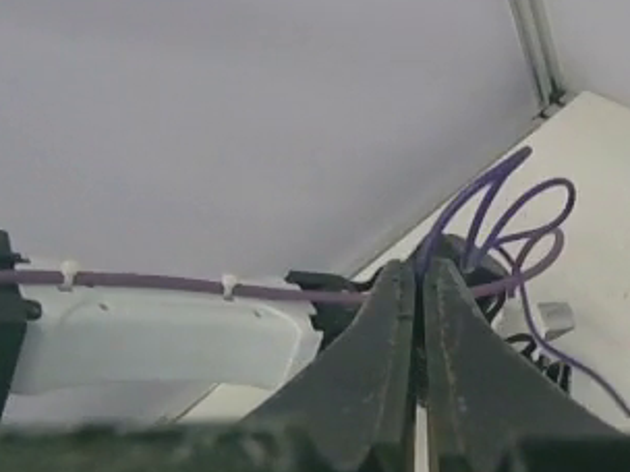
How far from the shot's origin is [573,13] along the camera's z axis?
0.93 metres

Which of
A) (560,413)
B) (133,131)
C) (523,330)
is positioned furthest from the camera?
(133,131)

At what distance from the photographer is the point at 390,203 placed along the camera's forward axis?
1.03m

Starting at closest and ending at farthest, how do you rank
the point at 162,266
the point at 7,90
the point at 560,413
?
1. the point at 560,413
2. the point at 7,90
3. the point at 162,266

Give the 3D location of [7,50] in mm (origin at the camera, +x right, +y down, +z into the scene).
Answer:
(-260, -159, 718)

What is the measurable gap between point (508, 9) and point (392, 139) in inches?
8.82

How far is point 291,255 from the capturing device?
983mm

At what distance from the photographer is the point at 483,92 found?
40.33 inches

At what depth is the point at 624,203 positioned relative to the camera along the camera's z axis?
0.85m

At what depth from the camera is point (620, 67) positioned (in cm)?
91.9

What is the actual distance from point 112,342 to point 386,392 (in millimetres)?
396

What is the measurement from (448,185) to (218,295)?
2.015 ft

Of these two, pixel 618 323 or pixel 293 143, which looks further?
pixel 293 143

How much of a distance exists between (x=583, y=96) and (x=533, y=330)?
458 mm

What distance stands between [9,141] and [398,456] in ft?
2.45

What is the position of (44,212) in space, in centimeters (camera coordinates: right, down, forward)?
(-25.2, -2.4, 80.3)

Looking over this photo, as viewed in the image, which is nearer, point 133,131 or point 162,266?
point 133,131

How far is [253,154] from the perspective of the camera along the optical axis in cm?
89.0

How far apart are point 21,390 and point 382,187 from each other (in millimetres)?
625

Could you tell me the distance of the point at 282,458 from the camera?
1.46 inches

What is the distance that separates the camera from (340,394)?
0.284 feet

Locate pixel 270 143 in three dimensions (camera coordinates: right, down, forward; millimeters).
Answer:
(-47, -102, 896)
